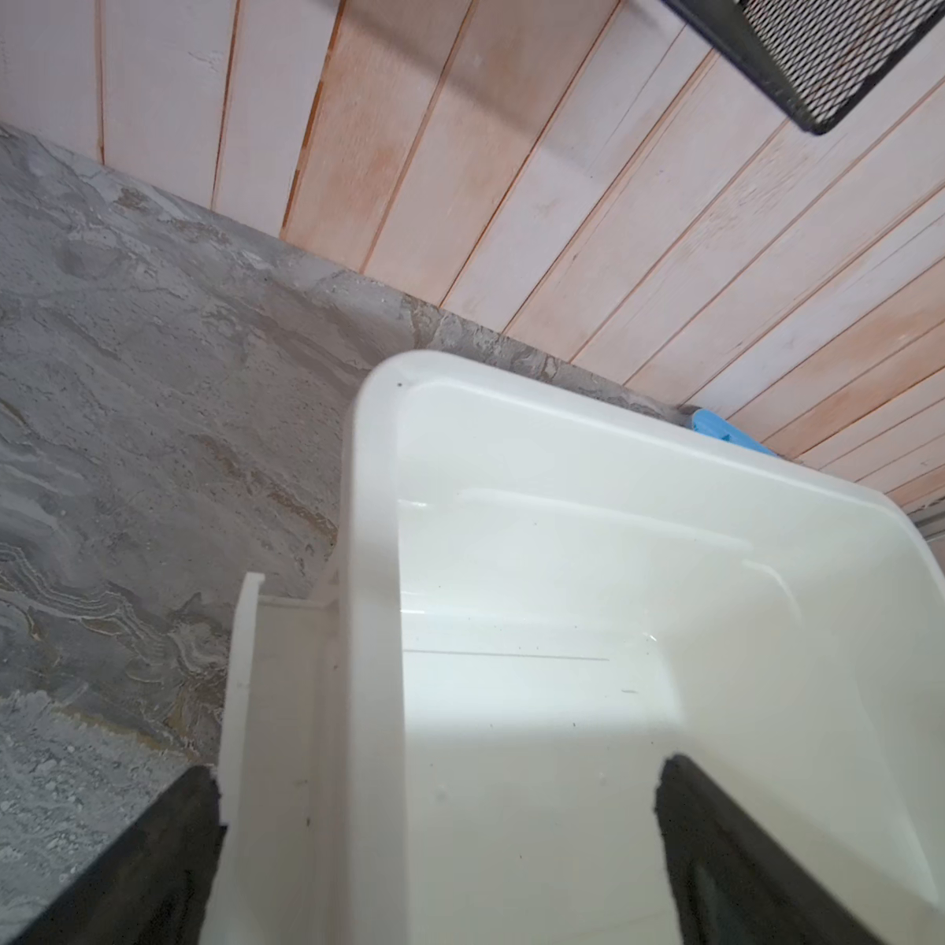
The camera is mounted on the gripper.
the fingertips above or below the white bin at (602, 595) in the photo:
below
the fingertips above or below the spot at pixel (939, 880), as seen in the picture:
above
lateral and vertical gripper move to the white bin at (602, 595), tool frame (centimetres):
right: 11 / down: 12
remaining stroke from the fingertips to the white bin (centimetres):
21
